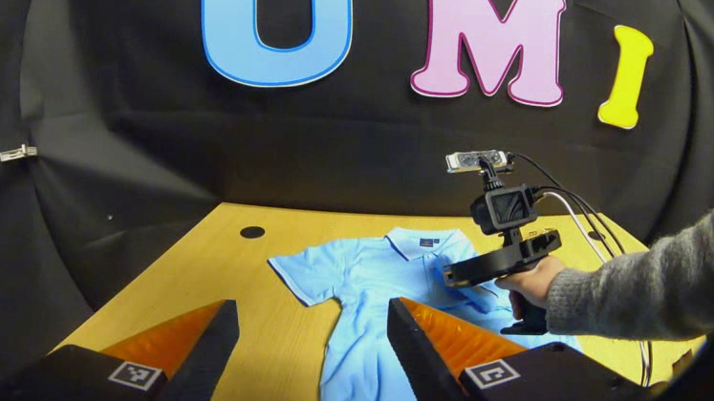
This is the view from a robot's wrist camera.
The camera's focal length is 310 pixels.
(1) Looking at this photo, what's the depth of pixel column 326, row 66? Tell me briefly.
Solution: Close to 49.0 cm.
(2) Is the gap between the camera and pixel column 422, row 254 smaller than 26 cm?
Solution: No
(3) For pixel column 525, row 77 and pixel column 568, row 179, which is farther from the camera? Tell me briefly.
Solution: Pixel column 568, row 179 is the more distant one.
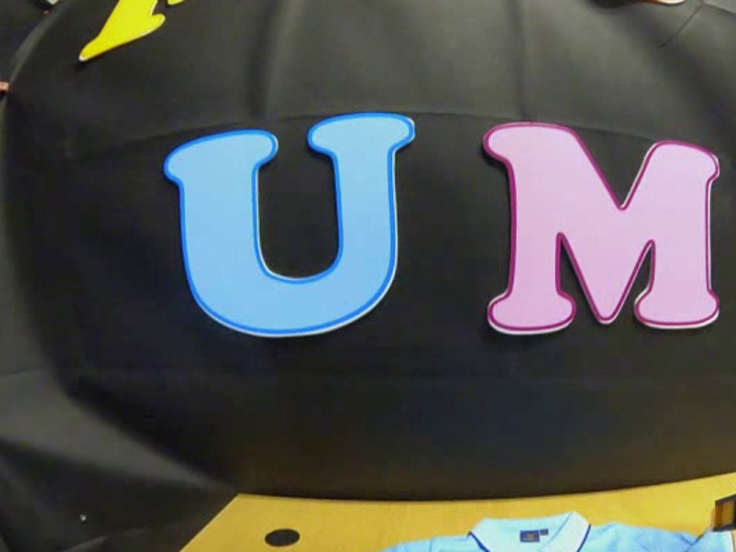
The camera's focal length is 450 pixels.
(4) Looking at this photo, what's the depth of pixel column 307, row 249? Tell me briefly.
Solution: Close to 54.5 cm.
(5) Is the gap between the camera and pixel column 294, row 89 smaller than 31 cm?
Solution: No
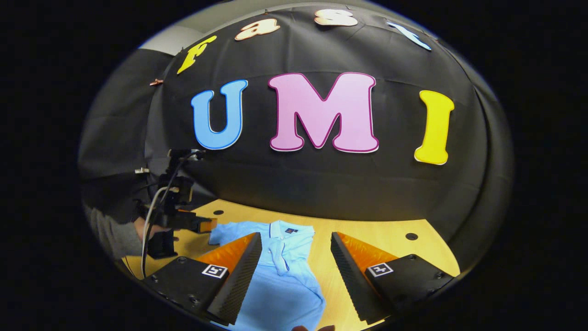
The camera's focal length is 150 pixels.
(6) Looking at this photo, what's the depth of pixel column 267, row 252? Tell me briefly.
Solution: Close to 36.1 cm.
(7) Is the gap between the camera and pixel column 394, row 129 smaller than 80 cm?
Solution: Yes
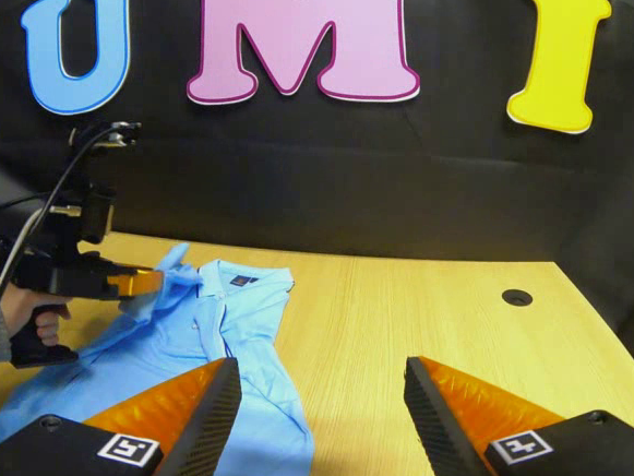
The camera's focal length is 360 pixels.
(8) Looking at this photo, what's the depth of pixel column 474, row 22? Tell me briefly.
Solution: Close to 37.7 cm.
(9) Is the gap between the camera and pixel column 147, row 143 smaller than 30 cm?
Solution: No
